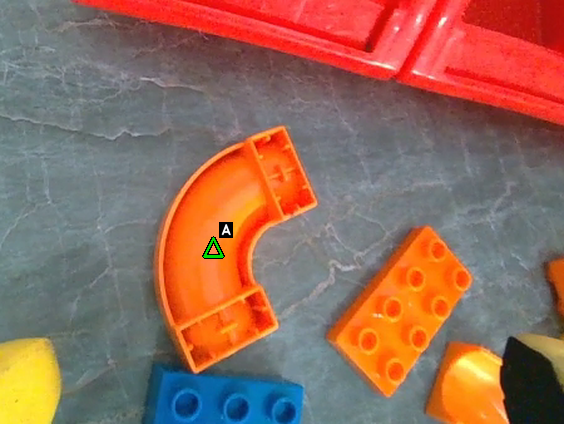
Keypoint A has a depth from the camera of 16.9 cm.
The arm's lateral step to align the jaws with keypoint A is 2.1 cm left.
